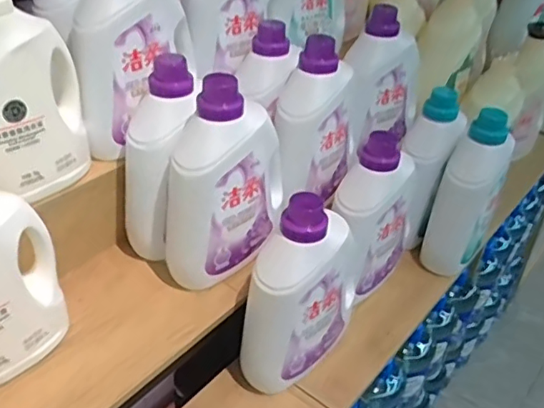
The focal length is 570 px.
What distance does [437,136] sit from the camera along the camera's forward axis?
119.1 centimetres

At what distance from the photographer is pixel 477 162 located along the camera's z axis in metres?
1.05

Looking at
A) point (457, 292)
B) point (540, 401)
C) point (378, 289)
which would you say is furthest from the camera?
point (540, 401)

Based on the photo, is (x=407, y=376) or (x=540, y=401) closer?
(x=407, y=376)

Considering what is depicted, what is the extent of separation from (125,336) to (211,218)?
214 mm

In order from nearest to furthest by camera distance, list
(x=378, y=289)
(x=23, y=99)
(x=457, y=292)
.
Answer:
1. (x=23, y=99)
2. (x=378, y=289)
3. (x=457, y=292)

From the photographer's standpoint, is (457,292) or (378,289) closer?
(378,289)

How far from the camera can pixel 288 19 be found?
1.23m

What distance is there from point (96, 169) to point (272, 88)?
0.36 metres

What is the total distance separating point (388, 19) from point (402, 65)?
10.7 centimetres

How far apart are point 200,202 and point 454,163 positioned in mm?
502

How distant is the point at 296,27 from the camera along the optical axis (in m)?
1.24

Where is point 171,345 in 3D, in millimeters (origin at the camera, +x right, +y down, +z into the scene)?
(-143, 201, 805)

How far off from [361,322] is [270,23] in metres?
0.57

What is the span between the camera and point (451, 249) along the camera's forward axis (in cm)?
120.8

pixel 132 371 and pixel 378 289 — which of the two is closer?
pixel 132 371

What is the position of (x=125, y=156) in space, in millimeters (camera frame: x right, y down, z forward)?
(-237, -78, 918)

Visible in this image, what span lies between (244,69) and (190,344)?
0.54 meters

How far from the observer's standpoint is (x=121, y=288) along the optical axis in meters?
0.92

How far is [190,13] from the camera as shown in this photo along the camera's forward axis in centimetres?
106.2

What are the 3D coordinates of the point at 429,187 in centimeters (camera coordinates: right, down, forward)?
(30.9, -3.2, 112.5)

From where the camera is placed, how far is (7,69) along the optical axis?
2.415 ft

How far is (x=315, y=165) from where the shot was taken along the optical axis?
39.86 inches
